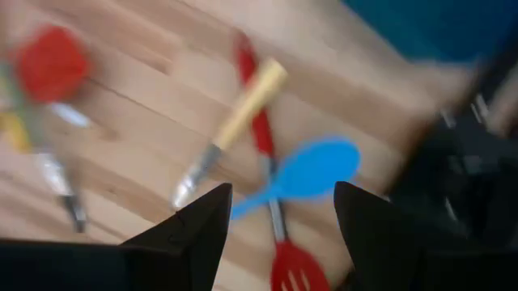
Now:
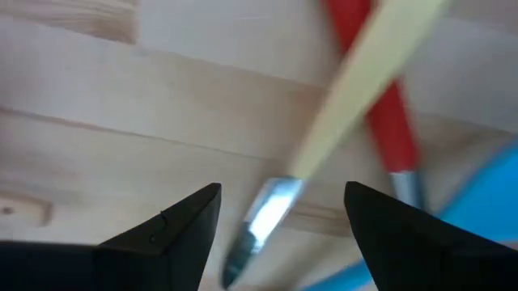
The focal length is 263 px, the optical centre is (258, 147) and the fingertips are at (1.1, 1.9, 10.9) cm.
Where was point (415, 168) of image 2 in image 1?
[271, 154]
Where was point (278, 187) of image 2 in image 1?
[209, 152]
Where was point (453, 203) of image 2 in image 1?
[282, 168]
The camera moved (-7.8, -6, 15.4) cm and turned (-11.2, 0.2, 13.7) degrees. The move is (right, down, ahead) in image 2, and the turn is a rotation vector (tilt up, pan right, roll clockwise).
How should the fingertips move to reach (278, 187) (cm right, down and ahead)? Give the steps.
In image 1: (209, 152)
Lens distortion: small
Without the rotation = (209, 152) rotated by (11.2, -0.2, -13.7) degrees = (204, 112)
Parallax in y = 112 - 187 = -75 px
Pixels from centre = 112 - 147 = -35 px
Depth = (focal length * move down - pixels from centre * move ahead) / parallax = (263 * (-6) - (-35) * 15.4) / (-75) = (-1578 - (-539)) / (-75) = -1039 / (-75) = 13.9 cm
Right of the camera = (x - centre x) * depth / focal length = (278 - 258) * 13.9 / 263 = 1.1 cm
Down from the camera = (y - centre y) * depth / focal length = (187 - 147) * 13.9 / 263 = 2.1 cm
From the fingertips = (right, down, depth) - fingertips = (1.1, 2.1, 13.9) - (1.1, 1.9, 10.9) = (0.0, 0.2, 3.0) cm
Would closing now pinch that exact spot? no
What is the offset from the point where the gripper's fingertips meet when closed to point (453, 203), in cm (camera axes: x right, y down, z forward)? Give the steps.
In image 1: (282, 168)
Lens distortion: small
Without the rotation = (282, 168) rotated by (11.2, -0.2, -13.7) degrees = (279, 111)
Parallax in x = 279 - 453 = -174 px
Pixels from centre = 279 - 258 = 21 px
Depth = (focal length * move right - pixels from centre * move ahead) / parallax = (263 * (-7.8) - 21 * 15.4) / (-174) = (-2051.4 - 323.4) / (-174) = -2374.8 / (-174) = 13.6 cm
Right of the camera = (x - centre x) * depth / focal length = (453 - 258) * 13.6 / 263 = 10.1 cm
Down from the camera = (y - centre y) * depth / focal length = (203 - 147) * 13.6 / 263 = 2.9 cm
From the fingertips = (right, down, depth) - fingertips = (10.1, 2.9, 13.6) - (1.1, 1.9, 10.9) = (9.0, 1.0, 2.7) cm
Would closing now pinch that exact spot? no
